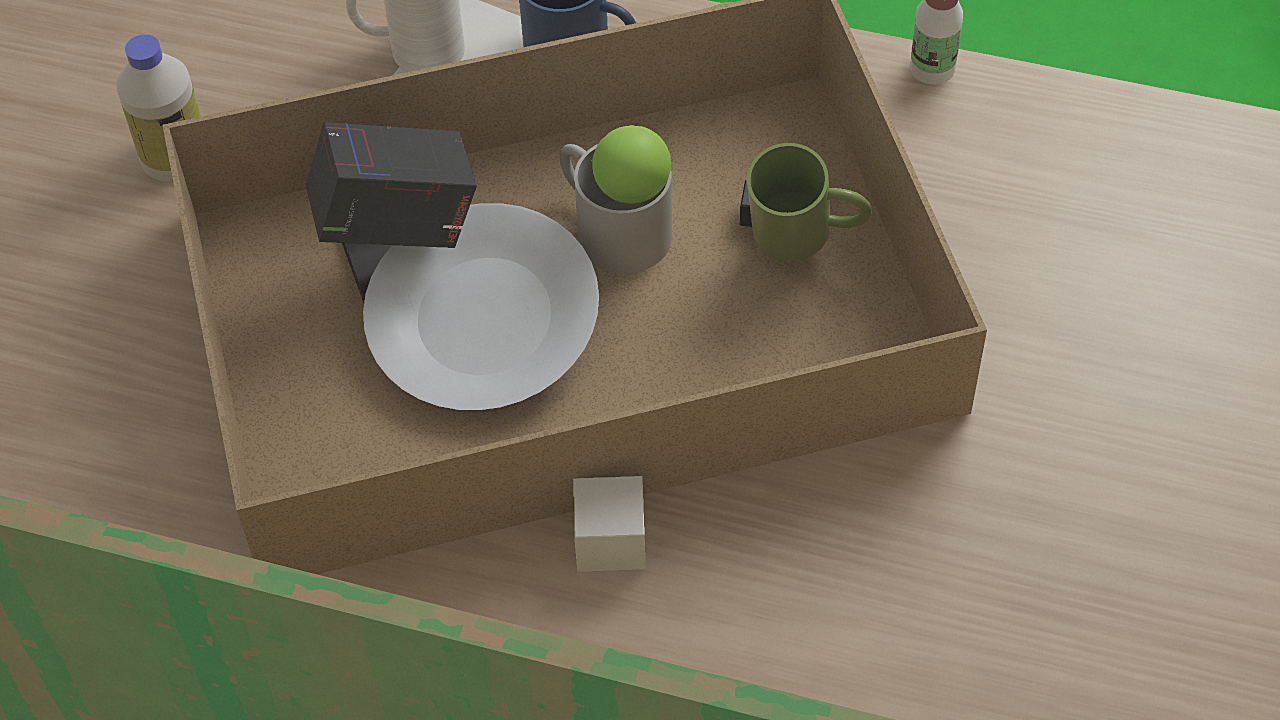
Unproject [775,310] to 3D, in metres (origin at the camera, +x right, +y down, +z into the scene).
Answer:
(0.117, -0.043, 1.855)

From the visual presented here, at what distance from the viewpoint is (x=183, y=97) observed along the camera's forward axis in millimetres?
1888

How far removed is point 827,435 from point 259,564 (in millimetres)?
586

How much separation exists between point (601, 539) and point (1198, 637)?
47.1 centimetres

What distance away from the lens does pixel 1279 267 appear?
187.4 centimetres

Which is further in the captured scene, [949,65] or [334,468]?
[949,65]

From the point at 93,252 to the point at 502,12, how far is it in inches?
17.96

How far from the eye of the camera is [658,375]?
1.818 metres

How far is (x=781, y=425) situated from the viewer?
1.726 metres

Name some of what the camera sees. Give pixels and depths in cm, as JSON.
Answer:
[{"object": "plate", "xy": [483, 310], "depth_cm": 184.2}, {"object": "block", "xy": [609, 523], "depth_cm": 167.6}]

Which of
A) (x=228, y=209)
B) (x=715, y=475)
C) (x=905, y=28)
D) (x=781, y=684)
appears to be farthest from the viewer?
(x=905, y=28)

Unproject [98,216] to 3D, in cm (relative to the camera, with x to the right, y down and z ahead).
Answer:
(-48.9, -13.0, 193.5)

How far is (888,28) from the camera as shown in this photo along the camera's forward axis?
3140 millimetres

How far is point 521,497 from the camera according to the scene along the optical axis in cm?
170.8

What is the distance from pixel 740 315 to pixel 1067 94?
401mm

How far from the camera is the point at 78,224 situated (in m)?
1.930

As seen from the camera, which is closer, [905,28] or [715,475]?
[715,475]

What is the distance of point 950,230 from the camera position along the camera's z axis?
1905 millimetres
